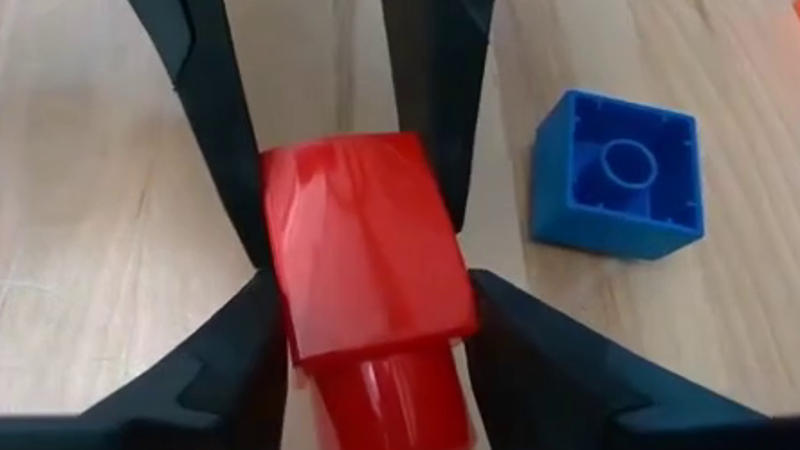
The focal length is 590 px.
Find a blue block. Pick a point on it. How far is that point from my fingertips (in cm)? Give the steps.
Where the fingertips would meet: at (370, 304), depth ~ 11.0 cm
Blue block: at (618, 204), depth ~ 13.3 cm
Ahead = object depth - fingertip depth = 13.3 - 11.0 = 2.3 cm
Right of the fingertips ~ 5.9 cm
Down from the fingertips ~ -1.9 cm
Distance = sqrt(ahead**2 + right**2 + down**2) = sqrt(2.3**2 + 5.9**2 + (-1.9)**2) = 6.6 cm
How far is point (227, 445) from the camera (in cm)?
6.1
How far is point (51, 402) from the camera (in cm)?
12.2
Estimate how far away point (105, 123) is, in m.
0.150
